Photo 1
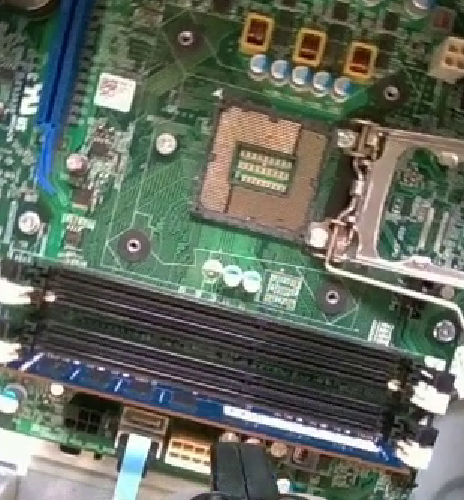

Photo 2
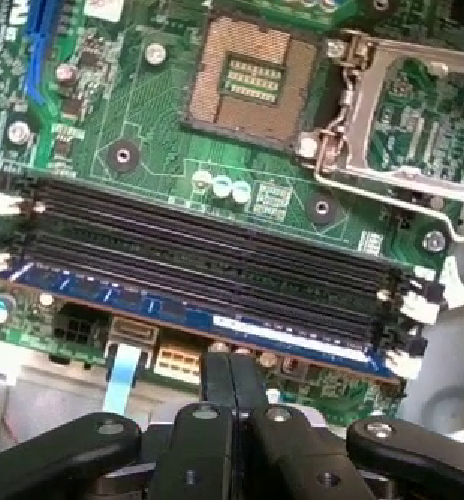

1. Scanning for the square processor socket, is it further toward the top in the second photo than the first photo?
Yes
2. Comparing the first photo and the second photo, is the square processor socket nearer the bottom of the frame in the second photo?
No
